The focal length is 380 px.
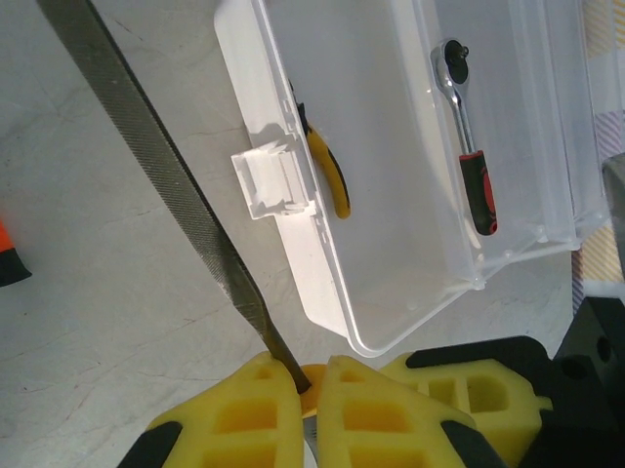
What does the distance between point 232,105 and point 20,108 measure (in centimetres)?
12.5

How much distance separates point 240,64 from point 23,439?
0.255 m

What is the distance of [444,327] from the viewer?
0.413m

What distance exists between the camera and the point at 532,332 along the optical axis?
520 mm

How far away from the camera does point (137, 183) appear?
24.1 cm

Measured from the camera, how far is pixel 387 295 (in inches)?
13.27

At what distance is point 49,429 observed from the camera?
8.60 inches

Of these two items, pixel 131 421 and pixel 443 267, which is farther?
pixel 443 267

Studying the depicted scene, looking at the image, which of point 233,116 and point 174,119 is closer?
point 174,119

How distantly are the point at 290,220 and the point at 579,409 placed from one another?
7.63 inches

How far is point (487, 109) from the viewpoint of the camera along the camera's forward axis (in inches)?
17.50

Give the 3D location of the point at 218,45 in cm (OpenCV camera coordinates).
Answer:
(-6.2, -13.3, 26.6)

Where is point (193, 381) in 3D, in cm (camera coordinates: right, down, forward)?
(-7.8, 10.1, 26.4)

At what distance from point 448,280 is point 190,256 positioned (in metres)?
0.195

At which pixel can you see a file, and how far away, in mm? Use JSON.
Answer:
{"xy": [166, 166], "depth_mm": 72}

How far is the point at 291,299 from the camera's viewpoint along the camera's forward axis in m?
0.306

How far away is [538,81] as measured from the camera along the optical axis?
509 mm

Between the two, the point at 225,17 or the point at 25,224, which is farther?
the point at 225,17
